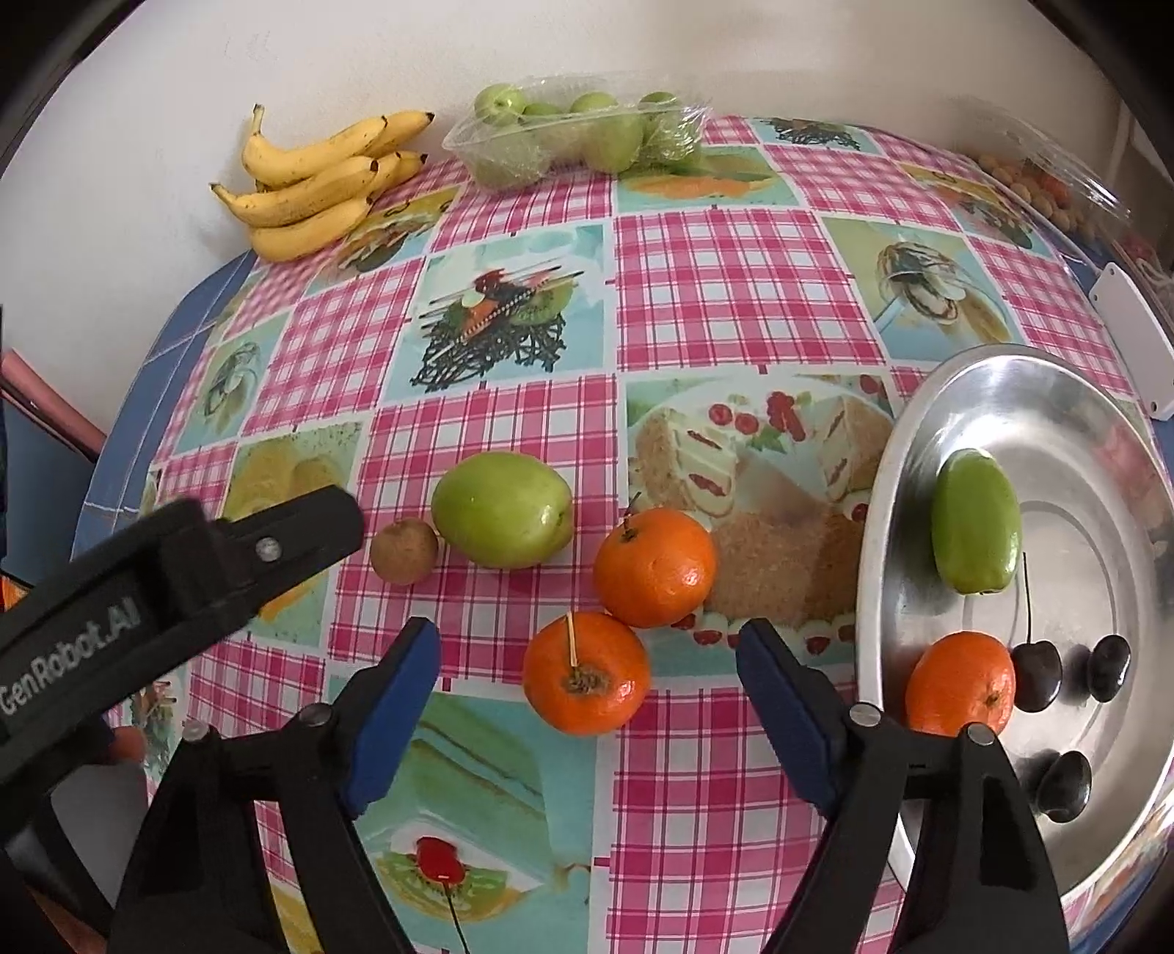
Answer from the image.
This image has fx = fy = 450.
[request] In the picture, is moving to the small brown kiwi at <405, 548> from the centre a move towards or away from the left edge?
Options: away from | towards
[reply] towards
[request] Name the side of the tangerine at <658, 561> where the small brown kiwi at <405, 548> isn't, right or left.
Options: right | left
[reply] right
